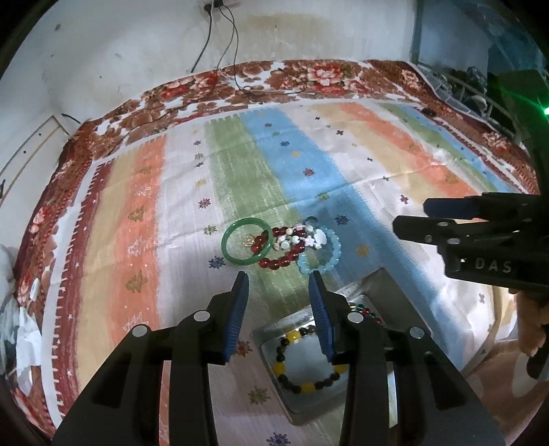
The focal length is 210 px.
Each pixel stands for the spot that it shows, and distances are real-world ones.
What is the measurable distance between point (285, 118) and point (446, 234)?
532mm

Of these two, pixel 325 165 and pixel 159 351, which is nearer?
pixel 159 351

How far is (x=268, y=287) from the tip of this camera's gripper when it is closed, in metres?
0.125

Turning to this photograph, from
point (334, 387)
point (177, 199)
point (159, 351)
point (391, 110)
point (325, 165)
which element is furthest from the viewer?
point (391, 110)

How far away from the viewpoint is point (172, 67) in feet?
2.240

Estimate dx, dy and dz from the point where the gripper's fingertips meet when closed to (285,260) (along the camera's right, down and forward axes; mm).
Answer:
(9, 10, 138)

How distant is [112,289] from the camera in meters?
0.237

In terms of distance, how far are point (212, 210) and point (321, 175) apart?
0.199 metres

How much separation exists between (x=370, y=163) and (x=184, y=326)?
1.399 ft

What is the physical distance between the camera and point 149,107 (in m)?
0.647

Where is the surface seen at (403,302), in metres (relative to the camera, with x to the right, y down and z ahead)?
(0.117, 0.072, 0.164)

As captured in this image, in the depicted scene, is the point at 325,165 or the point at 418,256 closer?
the point at 418,256

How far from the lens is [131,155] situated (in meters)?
0.468

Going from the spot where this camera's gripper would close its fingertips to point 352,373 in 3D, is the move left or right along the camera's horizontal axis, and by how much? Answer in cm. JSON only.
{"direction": "right", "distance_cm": 2.3}

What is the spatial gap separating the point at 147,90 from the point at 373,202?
1074 mm

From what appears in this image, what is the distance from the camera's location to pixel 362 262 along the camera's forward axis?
0.261 metres

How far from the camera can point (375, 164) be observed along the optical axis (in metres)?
0.389

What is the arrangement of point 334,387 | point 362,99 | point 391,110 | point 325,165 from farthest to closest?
1. point 362,99
2. point 391,110
3. point 325,165
4. point 334,387

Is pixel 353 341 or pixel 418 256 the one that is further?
pixel 418 256

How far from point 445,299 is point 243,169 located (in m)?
0.401

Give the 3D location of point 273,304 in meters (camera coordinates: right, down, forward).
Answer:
(-0.005, 0.091, 0.234)

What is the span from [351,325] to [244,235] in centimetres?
24.0

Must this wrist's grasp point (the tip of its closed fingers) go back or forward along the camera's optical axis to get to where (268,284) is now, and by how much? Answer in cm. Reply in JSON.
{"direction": "forward", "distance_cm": 12.0}

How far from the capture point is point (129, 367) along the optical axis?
0.042 m

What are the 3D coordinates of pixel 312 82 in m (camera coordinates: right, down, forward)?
(0.145, -0.602, 0.726)

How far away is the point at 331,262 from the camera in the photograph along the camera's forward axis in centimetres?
26.4

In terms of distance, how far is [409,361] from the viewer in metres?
0.049
